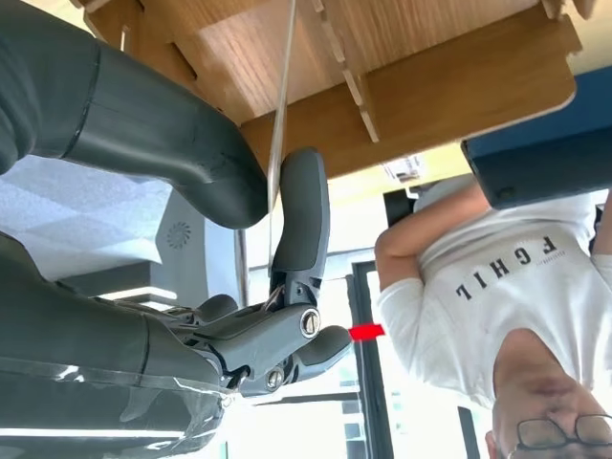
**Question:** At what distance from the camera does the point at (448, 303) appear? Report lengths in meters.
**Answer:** 0.791 meters.

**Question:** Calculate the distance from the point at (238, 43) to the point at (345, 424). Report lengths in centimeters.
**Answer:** 352.5 centimeters.

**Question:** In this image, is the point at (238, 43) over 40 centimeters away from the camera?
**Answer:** No.

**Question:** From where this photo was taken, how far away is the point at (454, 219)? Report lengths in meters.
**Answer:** 0.830 meters.

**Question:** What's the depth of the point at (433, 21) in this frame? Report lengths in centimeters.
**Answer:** 23.0 centimeters.

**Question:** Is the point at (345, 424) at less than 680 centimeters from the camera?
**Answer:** Yes.

